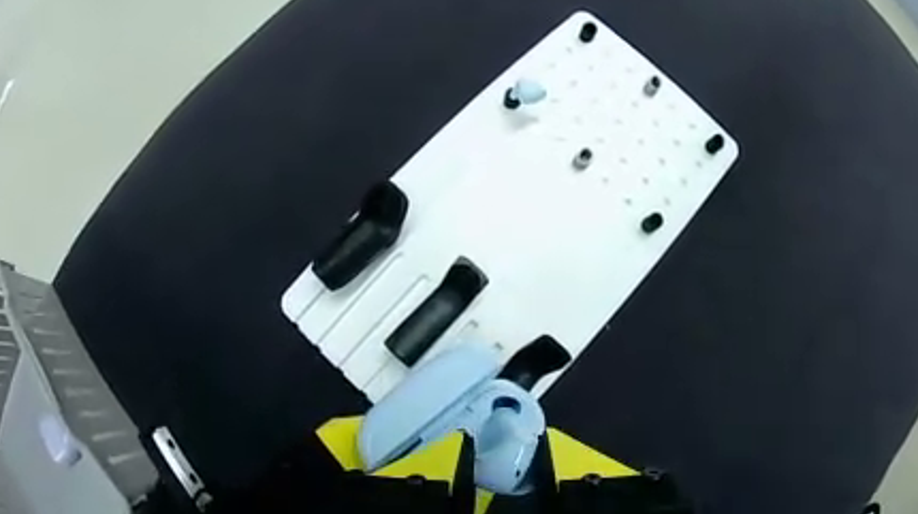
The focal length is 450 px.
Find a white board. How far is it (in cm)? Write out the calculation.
Position in the image: (500, 197)
Edges: (424, 147), (607, 322)
Size in pixels = sqrt((607 - 424)^2 + (322 - 147)^2) = 253 px
Actual size ≈ 15.9 cm
Depth = focal length * actual size / size in pixels = 450 * 15.9 / 253 = 28.3 cm
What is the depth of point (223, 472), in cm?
23.7
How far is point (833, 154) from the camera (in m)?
0.310
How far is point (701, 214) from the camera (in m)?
0.290
